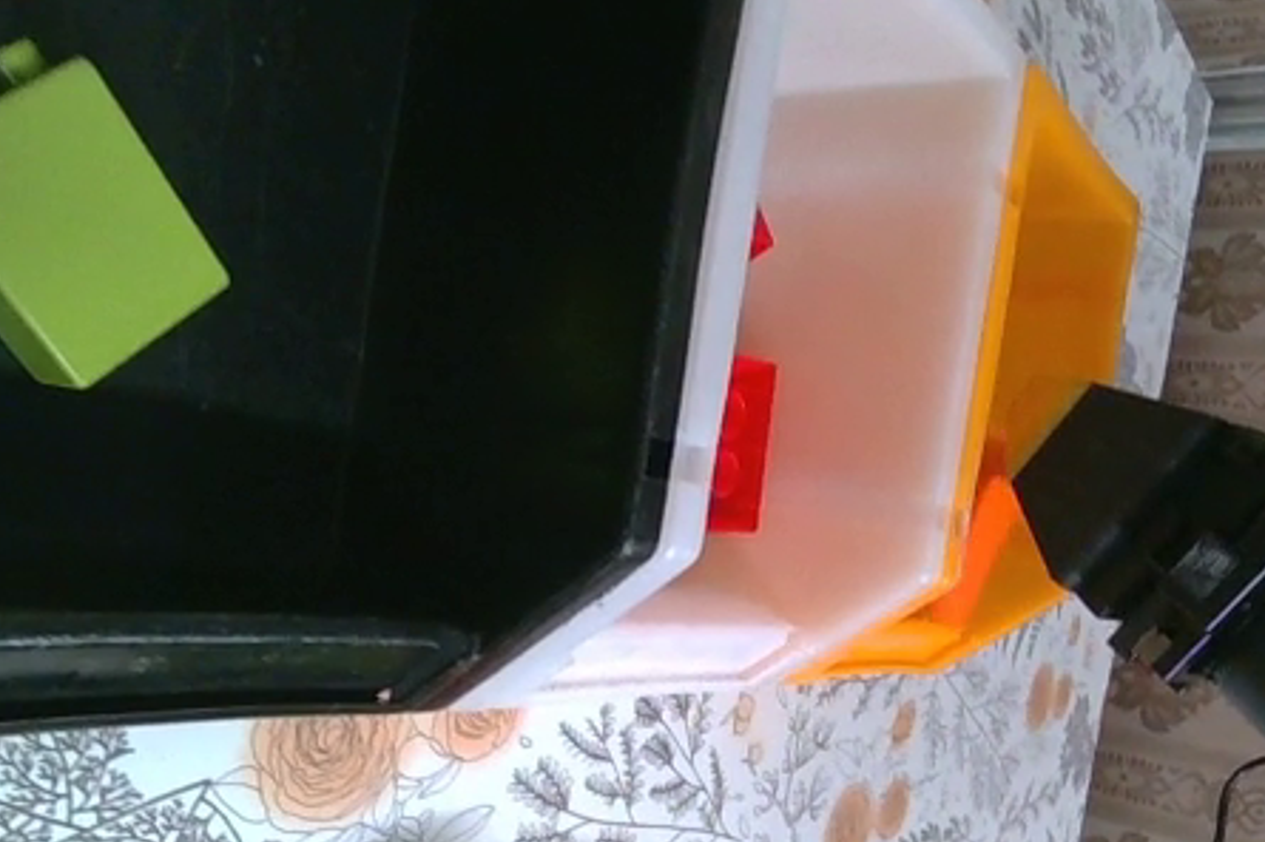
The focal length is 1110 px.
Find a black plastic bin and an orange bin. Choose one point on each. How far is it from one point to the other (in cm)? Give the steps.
Black plastic bin: pixel (427, 103), depth ≈ 22.0 cm
Orange bin: pixel (1073, 211), depth ≈ 37.3 cm
Offset in the image plane ≈ 17.7 cm
Depth offset = 37.3 − 22.0 = 15.3 cm
Distance = √(offset in the image plane² + depth offset²) = √(17.7² + 15.3²) = 23.4 cm
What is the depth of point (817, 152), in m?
0.309
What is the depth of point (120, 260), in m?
0.170
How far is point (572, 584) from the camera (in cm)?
19.5
